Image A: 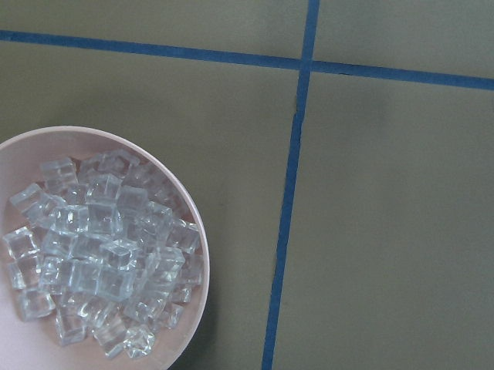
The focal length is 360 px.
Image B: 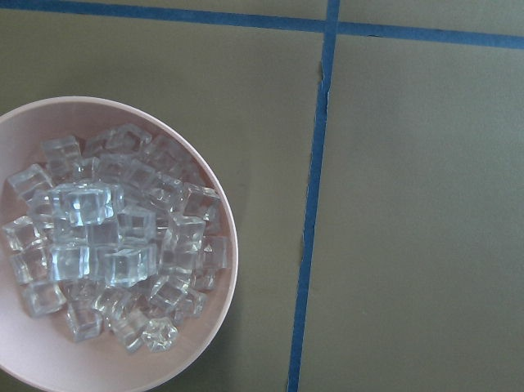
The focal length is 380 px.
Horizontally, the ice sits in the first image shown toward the left.
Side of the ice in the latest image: left.
